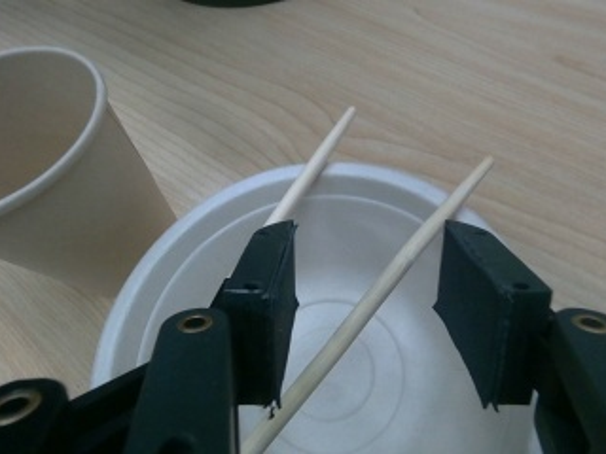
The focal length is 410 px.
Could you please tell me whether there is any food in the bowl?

No, there isn't any.

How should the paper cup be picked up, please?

Please grip it gently around its sides so that its thin wall isn't crushed.

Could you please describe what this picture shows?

A black two-fingered gripper is reaching over a white bowl with two wooden chopsticks lying across it, beside a pale cup on a wood-grain surface.

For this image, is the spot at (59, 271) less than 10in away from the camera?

yes

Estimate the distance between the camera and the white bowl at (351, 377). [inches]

The z-distance from the camera to the white bowl at (351, 377) is 6.2in.

